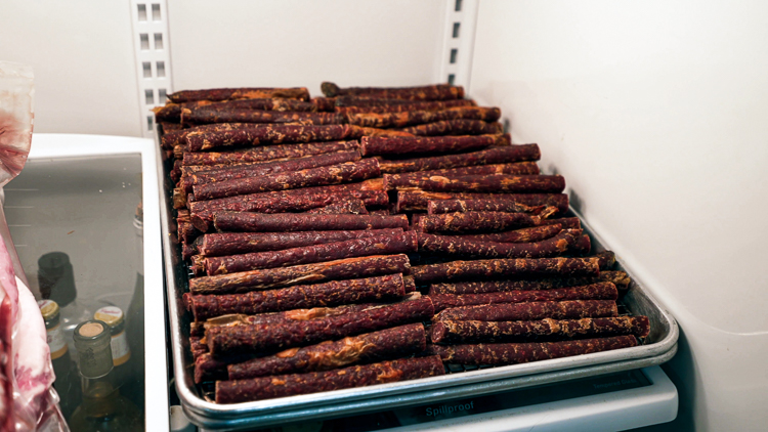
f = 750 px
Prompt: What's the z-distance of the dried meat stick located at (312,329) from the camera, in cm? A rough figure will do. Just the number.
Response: 68

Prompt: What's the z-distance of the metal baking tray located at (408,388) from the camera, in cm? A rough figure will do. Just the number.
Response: 64

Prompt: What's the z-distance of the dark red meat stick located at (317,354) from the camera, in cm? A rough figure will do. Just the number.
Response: 66

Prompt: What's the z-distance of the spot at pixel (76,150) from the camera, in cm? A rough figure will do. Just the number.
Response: 99

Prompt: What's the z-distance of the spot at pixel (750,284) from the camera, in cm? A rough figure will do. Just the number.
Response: 69

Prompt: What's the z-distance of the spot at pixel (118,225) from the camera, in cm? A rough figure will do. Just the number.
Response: 93

